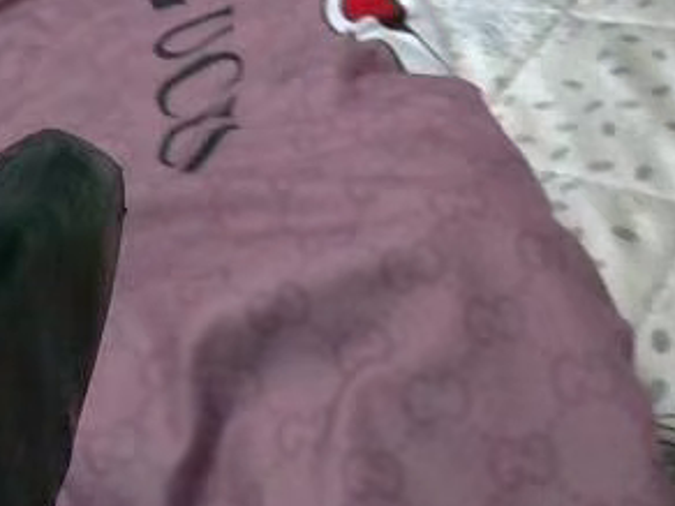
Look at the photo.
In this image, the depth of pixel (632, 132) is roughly 13.2 inches.
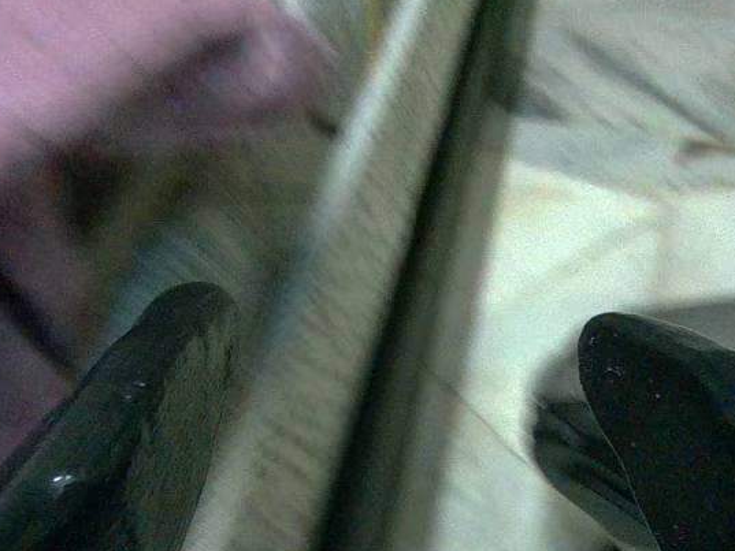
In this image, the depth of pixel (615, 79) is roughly 32.5 inches.
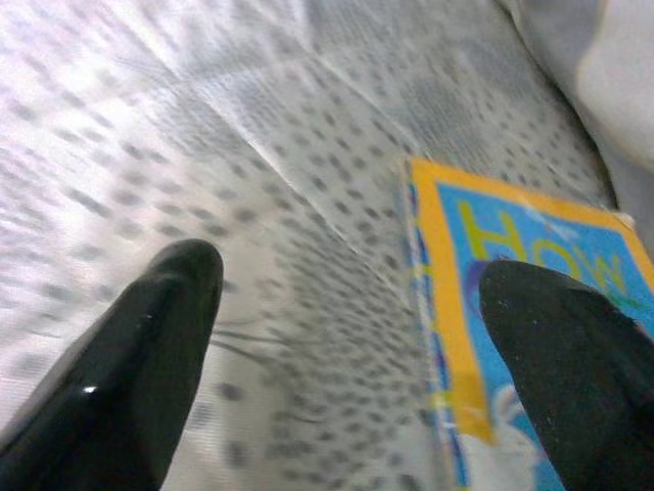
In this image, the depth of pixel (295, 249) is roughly 6.9 inches.
